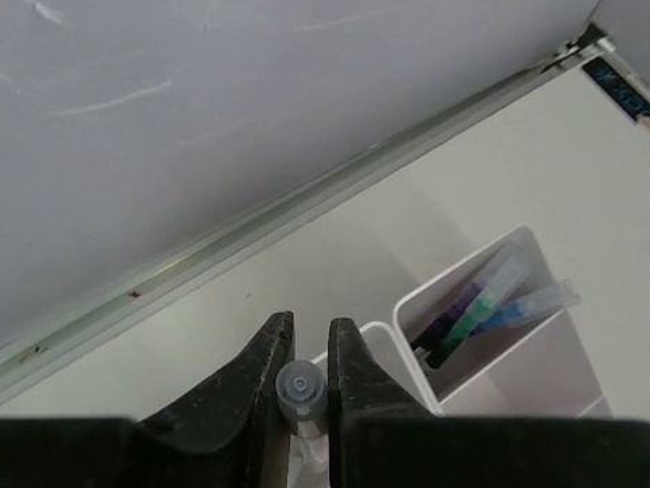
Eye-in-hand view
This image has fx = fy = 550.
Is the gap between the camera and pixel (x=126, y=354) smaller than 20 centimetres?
no
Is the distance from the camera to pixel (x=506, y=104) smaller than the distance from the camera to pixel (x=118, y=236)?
no
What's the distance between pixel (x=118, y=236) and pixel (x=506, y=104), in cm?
35.1
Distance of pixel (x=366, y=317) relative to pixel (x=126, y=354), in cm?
16.4
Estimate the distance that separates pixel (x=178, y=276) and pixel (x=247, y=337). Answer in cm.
7.5
